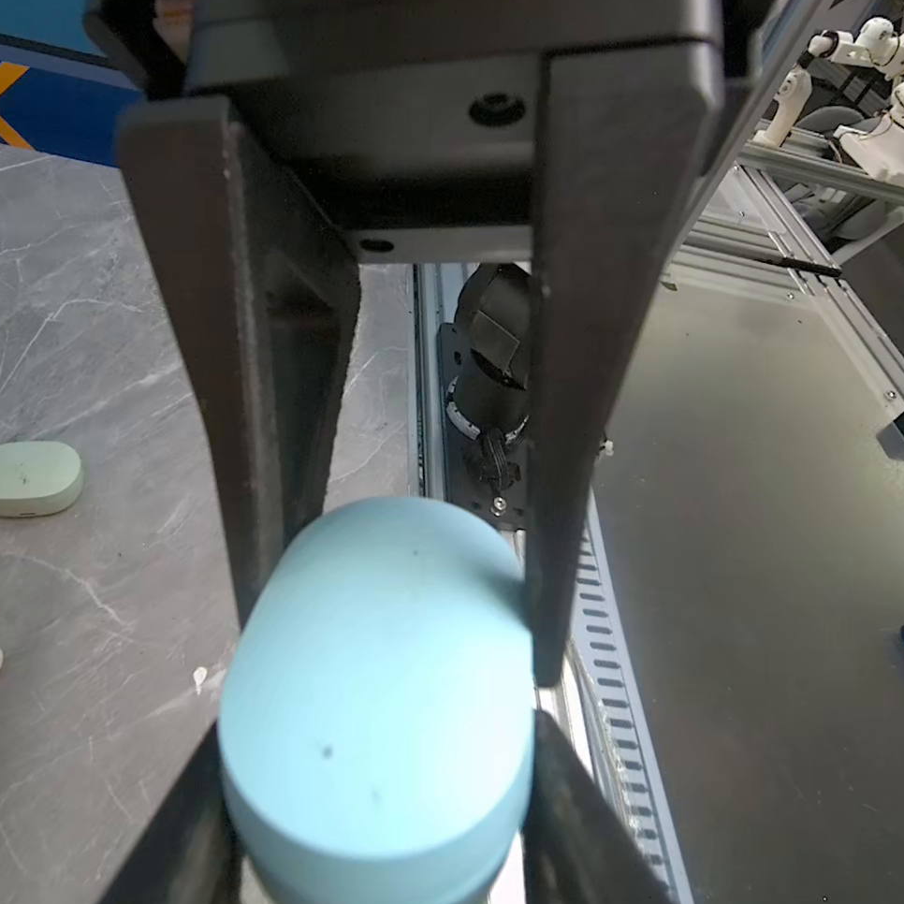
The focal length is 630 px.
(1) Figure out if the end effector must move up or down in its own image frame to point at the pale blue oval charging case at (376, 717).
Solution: up
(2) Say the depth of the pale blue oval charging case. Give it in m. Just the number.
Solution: 0.077
